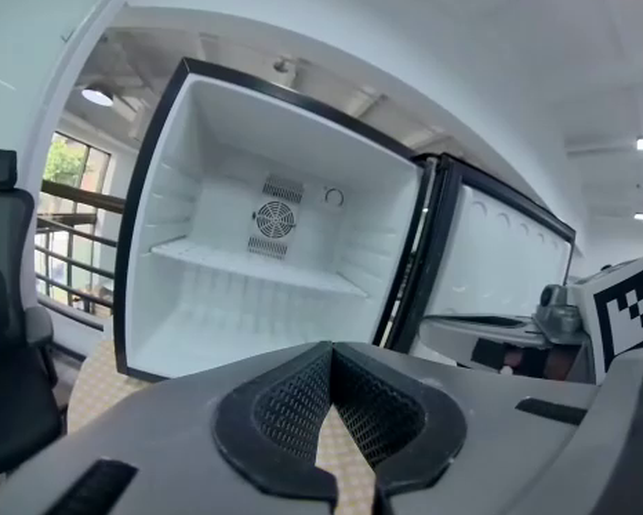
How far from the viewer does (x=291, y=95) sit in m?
0.225

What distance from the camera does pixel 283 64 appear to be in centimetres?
182.7

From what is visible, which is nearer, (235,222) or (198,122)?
(198,122)

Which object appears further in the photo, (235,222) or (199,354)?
(235,222)

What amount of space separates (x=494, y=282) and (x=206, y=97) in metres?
0.534

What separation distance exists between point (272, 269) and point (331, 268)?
188 mm

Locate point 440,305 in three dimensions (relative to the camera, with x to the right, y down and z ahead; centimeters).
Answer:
(18.4, 7.8, 29.7)

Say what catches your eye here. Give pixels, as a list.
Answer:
- fridge (268, 263)

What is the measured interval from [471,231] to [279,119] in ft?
1.097

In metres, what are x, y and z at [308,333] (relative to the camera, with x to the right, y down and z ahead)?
(-0.032, 0.187, 0.503)

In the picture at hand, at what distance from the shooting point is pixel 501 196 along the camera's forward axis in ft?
0.886

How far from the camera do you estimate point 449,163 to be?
0.864 feet

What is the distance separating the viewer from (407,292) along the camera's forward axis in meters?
0.299

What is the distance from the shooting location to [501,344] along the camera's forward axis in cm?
11.3

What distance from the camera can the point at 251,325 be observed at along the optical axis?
46.4 cm

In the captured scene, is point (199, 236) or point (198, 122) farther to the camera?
point (199, 236)

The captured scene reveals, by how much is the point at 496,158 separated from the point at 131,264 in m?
2.334

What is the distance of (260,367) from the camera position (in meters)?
0.076
